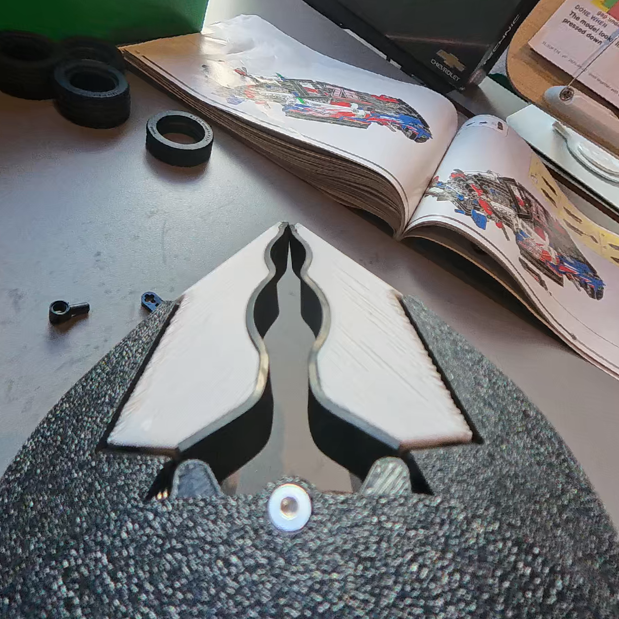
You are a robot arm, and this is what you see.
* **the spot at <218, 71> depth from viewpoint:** 29cm
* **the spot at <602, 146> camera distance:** 36cm
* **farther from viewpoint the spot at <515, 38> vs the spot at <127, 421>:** the spot at <515, 38>
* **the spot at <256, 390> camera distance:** 7cm
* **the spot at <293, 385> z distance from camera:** 19cm
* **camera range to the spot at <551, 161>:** 45cm
